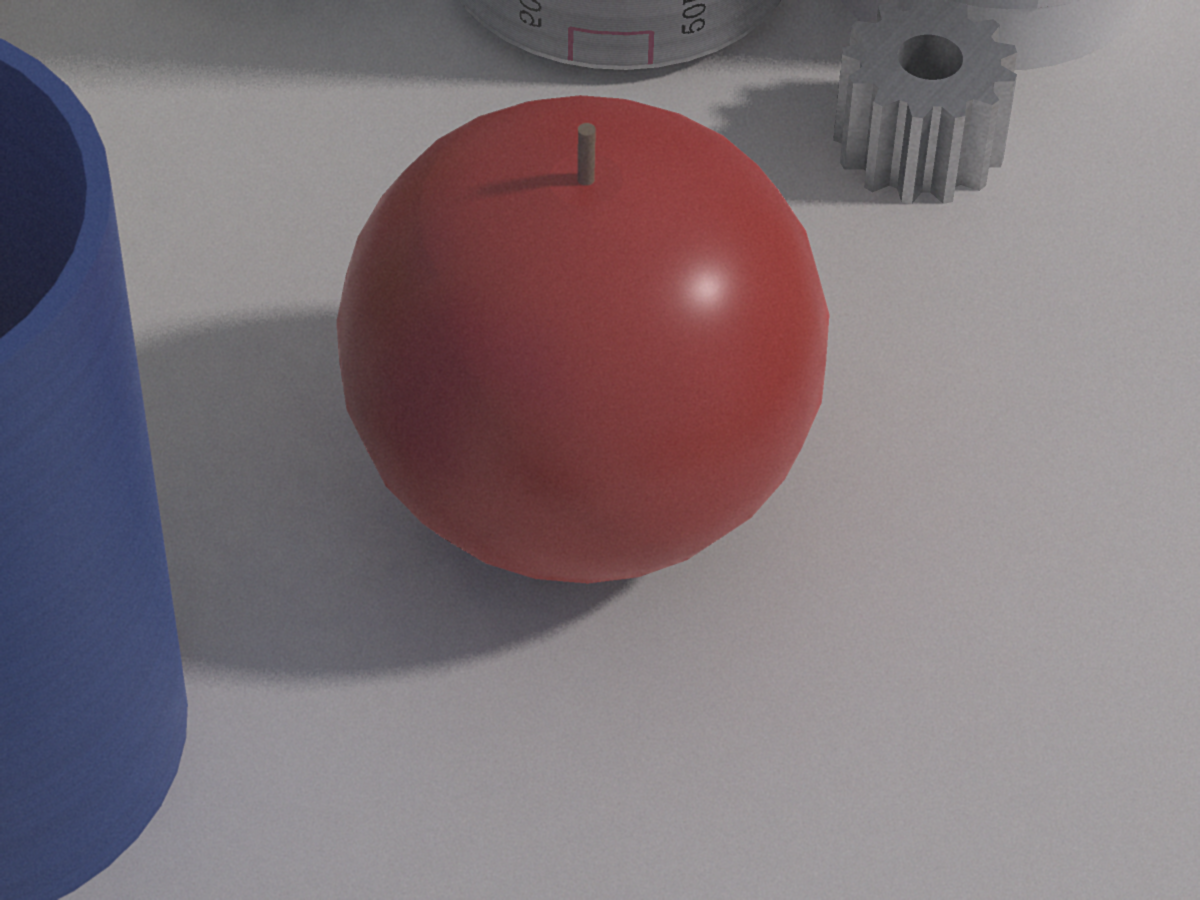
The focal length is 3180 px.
(1) depth of the gear seen at (924,100)
Answer in m. Return JSON.
Solution: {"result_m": 0.541}
(2) I'm trying to tell which is farther from the camera, the spot at (405,535) or the spot at (3,456). Return JSON.
Solution: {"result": "spot at (405,535)"}
(3) Need depth of the spot at (1078,746) from the camera. Answer in m. Return JSON.
Solution: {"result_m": 0.482}
(4) Under 0.3 m from the camera, the spot at (615,572)? Return JSON.
Solution: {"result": false}
(5) How far is the spot at (615,572) from the gear seen at (924,100) in m? Return JSON.
Solution: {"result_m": 0.114}
